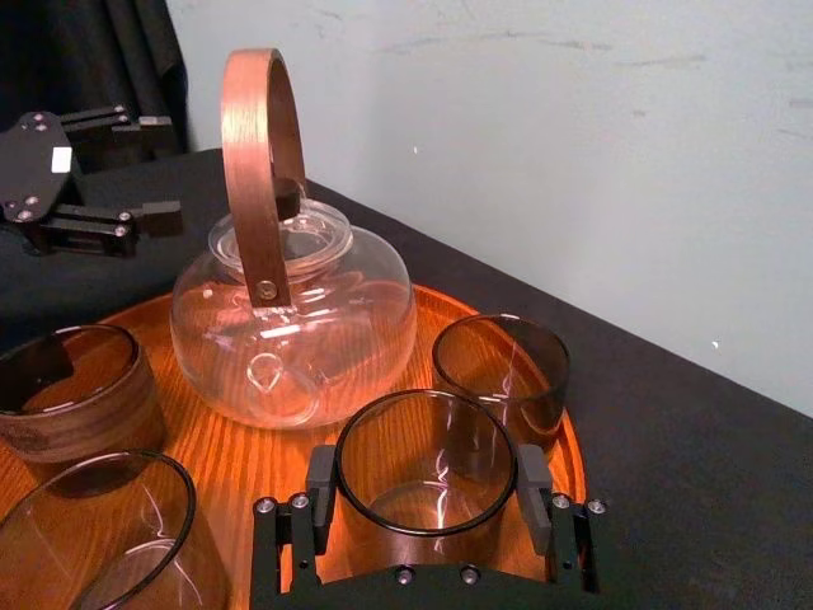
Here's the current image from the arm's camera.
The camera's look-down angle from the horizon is 33°.
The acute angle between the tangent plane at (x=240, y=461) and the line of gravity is 90°.
